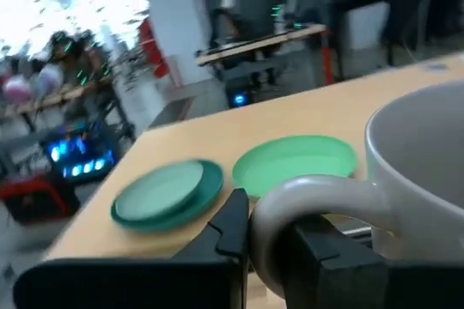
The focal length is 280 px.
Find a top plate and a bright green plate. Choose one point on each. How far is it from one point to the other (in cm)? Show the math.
Top plate: pixel (161, 191), depth ≈ 58.8 cm
Bright green plate: pixel (290, 157), depth ≈ 63.9 cm
Gap across the image ≈ 29.5 cm
Depth gap = 63.9 - 58.8 = 5.1 cm
Distance = √(gap across the image² + depth gap²) = √(29.5² + 5.1²) = 29.9 cm
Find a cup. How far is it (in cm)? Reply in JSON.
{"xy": [426, 200], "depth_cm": 6.9}
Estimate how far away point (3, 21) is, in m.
2.801
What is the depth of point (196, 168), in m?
0.621
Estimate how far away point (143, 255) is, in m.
0.489
